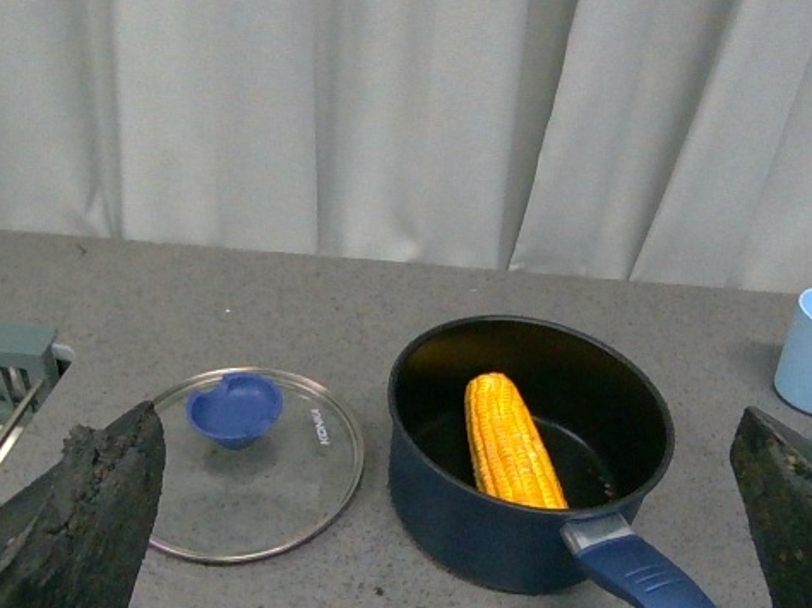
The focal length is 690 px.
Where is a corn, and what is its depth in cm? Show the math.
Pixel: (511, 463)
Edges: (473, 461), (538, 435)
Span in the image = sqrt((538 - 473)**2 + (461 - 435)**2) = 70 px
True span ~ 4.3 cm
Distance = focal length * true span / span in the image = 690 * 4.3 / 70 = 42.4 cm
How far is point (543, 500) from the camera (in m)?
0.38
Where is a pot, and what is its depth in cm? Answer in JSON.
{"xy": [598, 411], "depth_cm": 48.1}
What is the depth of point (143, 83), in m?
0.63
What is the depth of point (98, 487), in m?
0.08
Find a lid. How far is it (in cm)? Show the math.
Pixel: (264, 464)
Edges: (254, 559), (261, 369)
Span in the image = sqrt((261 - 254)**2 + (559 - 369)**2) = 190 px
True span ~ 12.5 cm
Distance = focal length * true span / span in the image = 690 * 12.5 / 190 = 45.4 cm
